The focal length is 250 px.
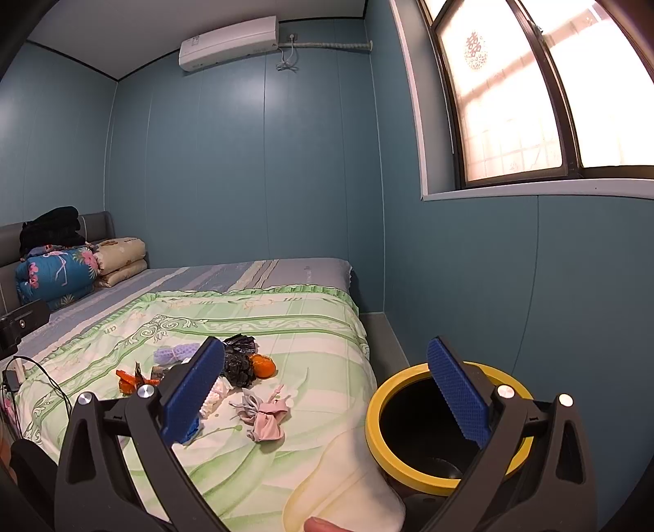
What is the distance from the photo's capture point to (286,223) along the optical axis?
5.969ft

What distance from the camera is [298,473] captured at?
9.07 inches

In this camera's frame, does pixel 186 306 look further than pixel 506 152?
Yes

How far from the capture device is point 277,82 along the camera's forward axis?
158.0cm

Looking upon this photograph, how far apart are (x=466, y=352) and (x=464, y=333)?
0.193 ft

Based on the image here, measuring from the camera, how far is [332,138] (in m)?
1.677

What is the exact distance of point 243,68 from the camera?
5.068 feet

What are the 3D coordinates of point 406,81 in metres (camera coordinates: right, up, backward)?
(0.383, 0.883, -0.918)

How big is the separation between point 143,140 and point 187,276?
4.855ft

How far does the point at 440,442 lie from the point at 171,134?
99.22 inches

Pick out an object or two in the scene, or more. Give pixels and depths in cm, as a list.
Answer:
- pink-grey scrap (264,415): 31.0 cm

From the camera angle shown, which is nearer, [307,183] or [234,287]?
[234,287]

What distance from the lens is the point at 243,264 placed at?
5.896 feet

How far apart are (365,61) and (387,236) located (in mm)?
1461

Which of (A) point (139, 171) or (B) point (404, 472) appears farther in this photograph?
(A) point (139, 171)

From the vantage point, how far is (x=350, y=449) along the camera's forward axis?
27.5 cm

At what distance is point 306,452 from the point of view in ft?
0.871

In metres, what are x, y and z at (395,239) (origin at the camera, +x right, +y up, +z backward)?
(0.426, 0.166, -1.507)
